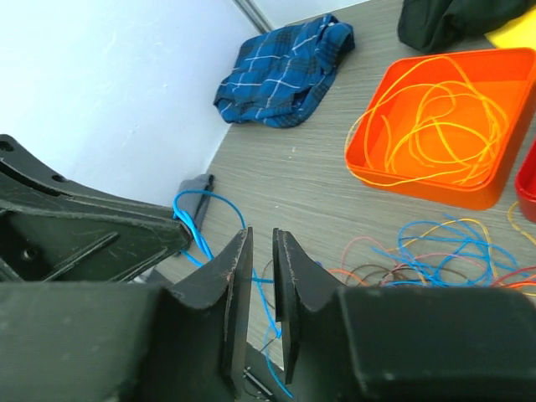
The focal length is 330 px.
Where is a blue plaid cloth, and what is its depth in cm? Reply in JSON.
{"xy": [283, 73], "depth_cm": 68.6}
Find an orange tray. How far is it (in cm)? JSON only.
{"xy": [501, 74], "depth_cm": 41.3}
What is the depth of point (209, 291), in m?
0.08
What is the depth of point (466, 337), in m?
0.03
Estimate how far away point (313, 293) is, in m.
0.08
